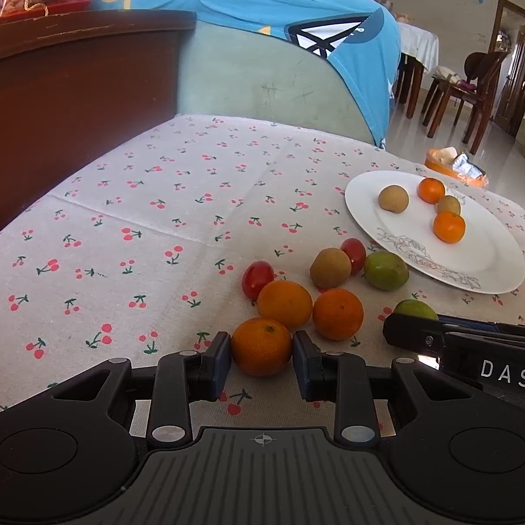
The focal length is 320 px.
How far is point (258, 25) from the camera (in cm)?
36.1
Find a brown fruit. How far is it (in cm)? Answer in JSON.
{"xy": [329, 267], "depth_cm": 20.6}
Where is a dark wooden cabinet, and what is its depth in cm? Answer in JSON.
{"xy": [26, 114], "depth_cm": 21.1}
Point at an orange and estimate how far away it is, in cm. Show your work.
Pixel: (262, 345)
Edges: (261, 317), (261, 377)
Span in the image = 377 - 317 = 60 px
Physical span ≈ 2.8 cm
Distance = focal length * physical span / span in the image = 320 * 2.8 / 60 = 14.9 cm
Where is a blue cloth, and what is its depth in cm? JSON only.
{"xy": [264, 17], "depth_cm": 35.2}
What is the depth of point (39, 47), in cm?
18.0
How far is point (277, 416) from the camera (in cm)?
14.5
